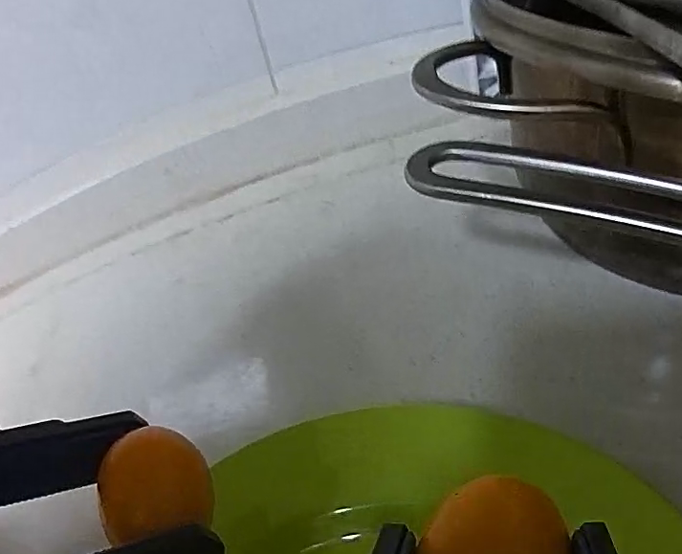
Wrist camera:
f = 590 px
[request] depth check: the spot at (x=22, y=220) vs the spot at (x=605, y=241), which is farther
[reply] The spot at (x=22, y=220) sits farther back.
[request] What's the distance to the spot at (x=402, y=29) from the camera position?
[reply] I'd estimate 0.345 meters.
[request] So how far away from us is the spot at (x=234, y=22) in this picture?
[reply] Around 0.326 meters.
[request] Is the spot at (x=5, y=229) more than 0.8 meters from where the picture was taken? True or false?
[reply] False
